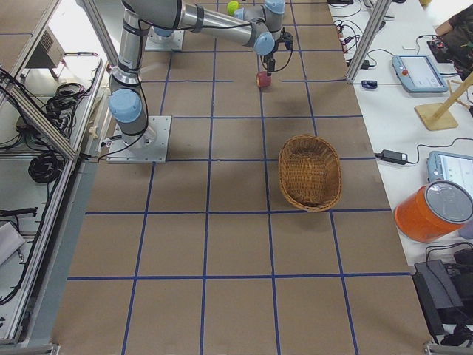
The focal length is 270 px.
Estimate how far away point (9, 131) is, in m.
2.077
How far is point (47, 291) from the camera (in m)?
1.684
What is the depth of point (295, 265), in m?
0.962
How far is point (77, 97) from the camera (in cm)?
224.5
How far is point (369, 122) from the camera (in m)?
1.376
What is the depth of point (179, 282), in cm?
93.7
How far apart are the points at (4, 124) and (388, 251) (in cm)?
268.5
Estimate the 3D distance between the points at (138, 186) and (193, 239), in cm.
32.9
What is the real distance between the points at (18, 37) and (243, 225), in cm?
168.6
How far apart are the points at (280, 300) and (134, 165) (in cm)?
78.7
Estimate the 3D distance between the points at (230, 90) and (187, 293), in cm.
96.1
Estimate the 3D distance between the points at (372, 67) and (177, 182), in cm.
129.3
